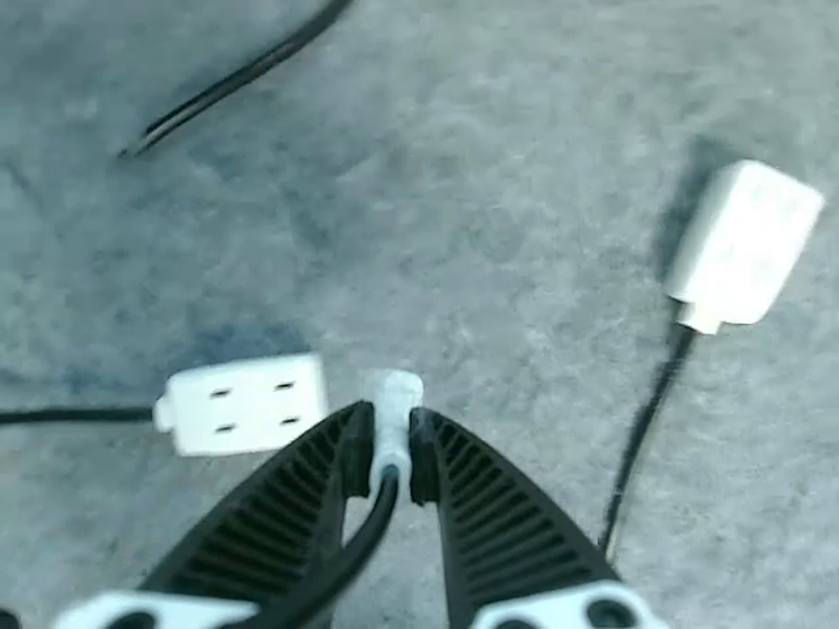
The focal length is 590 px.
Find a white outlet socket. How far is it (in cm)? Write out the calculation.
Pixel: (243, 402)
Opposite edges: (152, 416), (327, 397)
Apparent size = √((327 - 152)² + (416 - 397)²) = 176 px
Actual size ≈ 6.0 cm
Depth = focal length × actual size / apparent size = 590 × 6.0 / 176 = 20.1 cm
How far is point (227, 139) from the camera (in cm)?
21.1
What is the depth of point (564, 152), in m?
0.21
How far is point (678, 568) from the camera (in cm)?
21.3
